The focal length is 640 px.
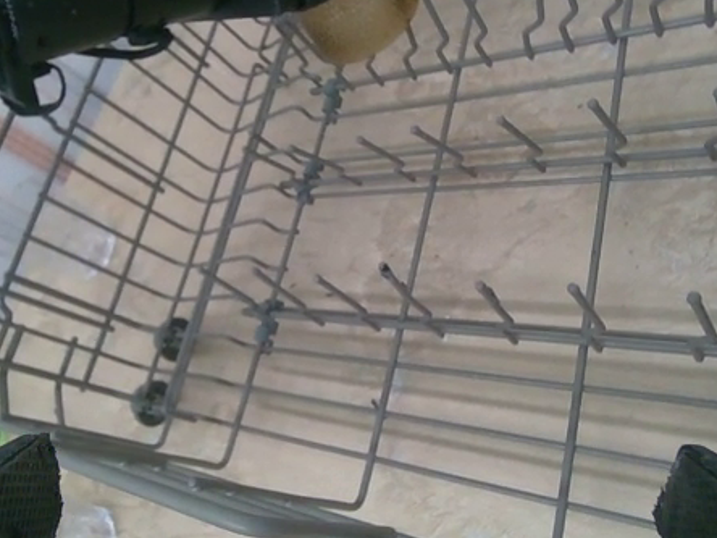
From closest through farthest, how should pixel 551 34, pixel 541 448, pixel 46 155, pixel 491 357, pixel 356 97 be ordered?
pixel 541 448, pixel 491 357, pixel 551 34, pixel 356 97, pixel 46 155

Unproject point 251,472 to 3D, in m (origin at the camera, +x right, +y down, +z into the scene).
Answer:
(-0.074, 0.141, 0.442)

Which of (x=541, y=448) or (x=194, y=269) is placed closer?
(x=541, y=448)

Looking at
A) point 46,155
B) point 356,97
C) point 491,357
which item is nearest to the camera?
point 491,357

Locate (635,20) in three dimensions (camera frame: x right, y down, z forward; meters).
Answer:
(0.183, -0.164, 0.416)

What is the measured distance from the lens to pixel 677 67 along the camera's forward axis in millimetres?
383

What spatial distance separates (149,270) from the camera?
0.605 metres

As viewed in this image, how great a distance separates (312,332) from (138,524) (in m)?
0.202

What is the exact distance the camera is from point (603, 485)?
0.320 metres

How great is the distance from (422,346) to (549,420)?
0.309ft

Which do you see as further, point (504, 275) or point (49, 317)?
point (49, 317)

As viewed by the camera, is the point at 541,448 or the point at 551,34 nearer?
the point at 541,448

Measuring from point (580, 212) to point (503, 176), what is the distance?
6.1 cm

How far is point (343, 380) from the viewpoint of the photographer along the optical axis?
1.416ft

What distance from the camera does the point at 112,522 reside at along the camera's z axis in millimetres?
499

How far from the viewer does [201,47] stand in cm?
71.9

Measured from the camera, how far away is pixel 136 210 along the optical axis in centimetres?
65.8

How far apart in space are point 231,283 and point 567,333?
11.49 inches

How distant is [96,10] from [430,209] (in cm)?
25.9

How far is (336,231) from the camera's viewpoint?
1.599 feet

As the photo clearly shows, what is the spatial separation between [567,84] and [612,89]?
31mm

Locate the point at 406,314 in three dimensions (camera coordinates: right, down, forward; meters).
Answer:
(0.031, 0.029, 0.417)

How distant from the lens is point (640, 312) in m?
0.342
